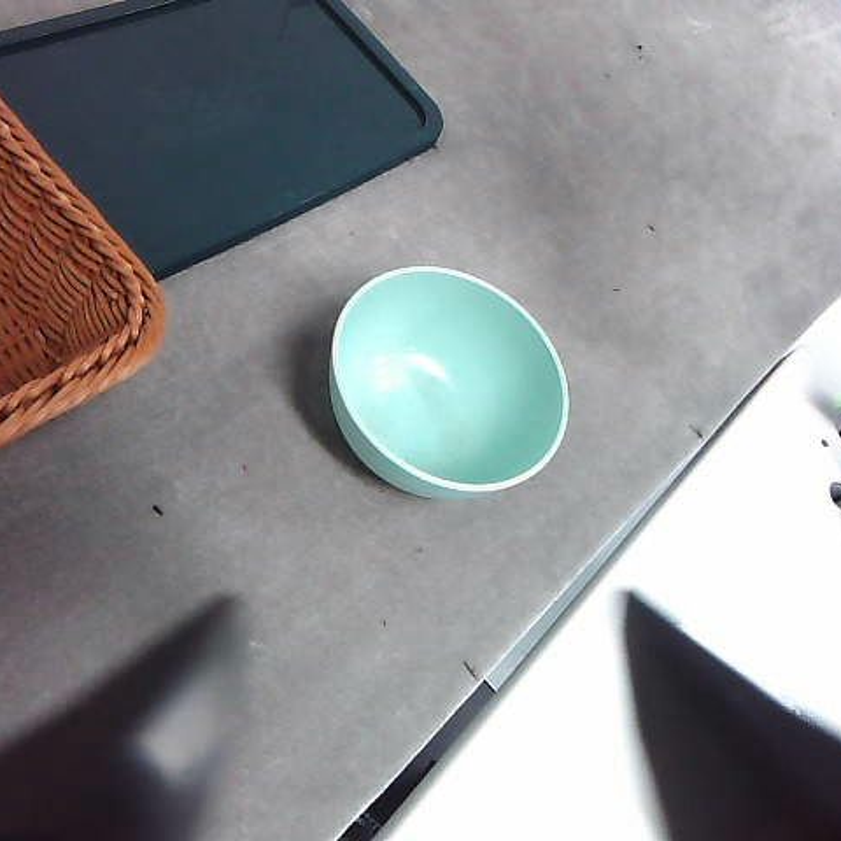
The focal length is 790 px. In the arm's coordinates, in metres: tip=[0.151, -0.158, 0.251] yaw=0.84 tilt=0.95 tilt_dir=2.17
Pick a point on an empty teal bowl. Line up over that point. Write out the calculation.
Empty teal bowl: at (447, 382)
Going straight down, the gripper lands at: (243, 796)
Offset right in the picture: about 0.084 m
Offset up in the picture: about 0.207 m
Picture right, in the arm's axes = (cos(yaw), sin(yaw)) = (cos(0.84), sin(0.84)) = (0.667, 0.745)
Picture up, in the arm's axes = (-sin(yaw), cos(yaw)) = (-0.745, 0.667)
Move = offset right * picture right + offset up * picture up = 0.084 * (0.667, 0.745) + 0.207 * (-0.745, 0.667) = (-0.098, 0.201) m
Goal = tip + move = (0.151, -0.158) + (-0.098, 0.201) = (0.053, 0.043) m
Length of the move = sqrt((-0.098)^2 + 0.201^2) = 0.224 m
Lined up to begin with (within 0.02 m)? 0.224 >= 0.02, so no
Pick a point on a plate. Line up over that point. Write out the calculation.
Plate: at (207, 121)
Going straight down, the gripper lands at: (243, 796)
Offset right in the picture: about -0.064 m
Offset up in the picture: about 0.341 m
Picture right, in the arm's axes = (cos(yaw), sin(yaw)) = (cos(0.84), sin(0.84)) = (0.667, 0.745)
Picture up, in the arm's axes = (-sin(yaw), cos(yaw)) = (-0.745, 0.667)
Move = offset right * picture right + offset up * picture up = -0.064 * (0.667, 0.745) + 0.341 * (-0.745, 0.667) = (-0.297, 0.180) m
Goal = tip + move = (0.151, -0.158) + (-0.297, 0.180) = (-0.146, 0.022) m
Length of the move = sqrt((-0.297)^2 + 0.180^2) = 0.347 m
Lined up to begin with (within 0.02 m)? 0.347 >= 0.02, so no
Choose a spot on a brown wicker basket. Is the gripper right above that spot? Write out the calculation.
Brown wicker basket: at (13, 298)
Going straight down, the gripper lands at: (243, 796)
Offset right in the picture: about -0.128 m
Offset up in the picture: about 0.194 m
Picture right, in the arm's axes = (cos(yaw), sin(yaw)) = (cos(0.84), sin(0.84)) = (0.667, 0.745)
Picture up, in the arm's axes = (-sin(yaw), cos(yaw)) = (-0.745, 0.667)
Move = offset right * picture right + offset up * picture up = -0.128 * (0.667, 0.745) + 0.194 * (-0.745, 0.667) = (-0.230, 0.034) m
Goal = tip + move = (0.151, -0.158) + (-0.230, 0.034) = (-0.079, -0.124) m
Length of the move = sqrt((-0.230)^2 + 0.034^2) = 0.232 m
Lined up (within 0.02 m)? 0.232 >= 0.02, so no
